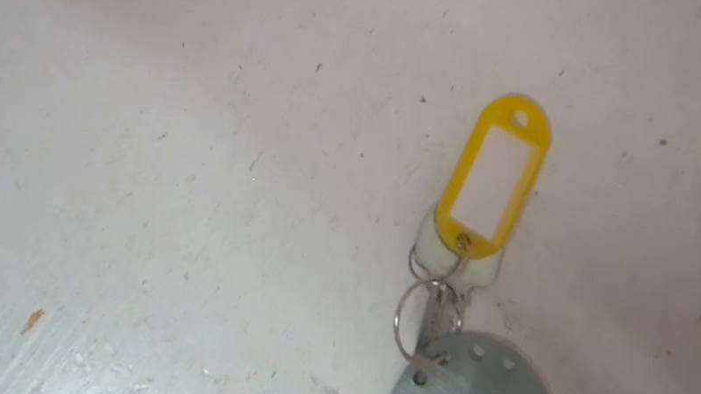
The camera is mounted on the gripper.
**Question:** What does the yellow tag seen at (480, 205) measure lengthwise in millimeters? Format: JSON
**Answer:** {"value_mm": 50}

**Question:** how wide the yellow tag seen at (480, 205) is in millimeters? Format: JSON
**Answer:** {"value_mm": 23}

